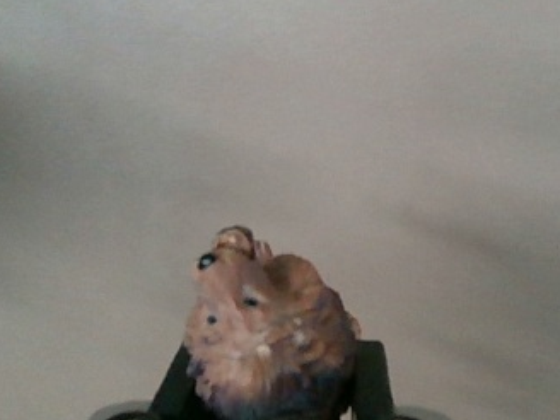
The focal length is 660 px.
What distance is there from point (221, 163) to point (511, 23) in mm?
138

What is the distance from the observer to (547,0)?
0.25 metres

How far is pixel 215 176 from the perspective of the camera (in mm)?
303

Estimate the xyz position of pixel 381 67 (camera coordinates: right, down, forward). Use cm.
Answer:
(4.3, -6.0, 27.2)

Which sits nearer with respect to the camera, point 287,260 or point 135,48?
point 287,260

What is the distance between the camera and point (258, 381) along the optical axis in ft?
0.39

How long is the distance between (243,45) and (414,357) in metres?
0.16

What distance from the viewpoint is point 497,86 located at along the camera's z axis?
26.2 cm

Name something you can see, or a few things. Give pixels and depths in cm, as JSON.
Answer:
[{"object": "lion statue", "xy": [268, 326], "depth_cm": 12.1}]

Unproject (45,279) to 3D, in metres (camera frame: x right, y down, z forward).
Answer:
(-0.116, 0.034, 0.340)

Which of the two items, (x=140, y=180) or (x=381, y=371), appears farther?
(x=140, y=180)

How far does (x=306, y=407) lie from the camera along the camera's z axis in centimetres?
12.4

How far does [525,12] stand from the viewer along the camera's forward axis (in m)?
0.25

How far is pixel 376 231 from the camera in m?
0.29

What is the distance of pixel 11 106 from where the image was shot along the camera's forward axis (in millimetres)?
318

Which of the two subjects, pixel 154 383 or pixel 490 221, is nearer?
pixel 490 221

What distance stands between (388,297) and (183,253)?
0.320 ft

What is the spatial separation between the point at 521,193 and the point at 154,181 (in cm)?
16.4
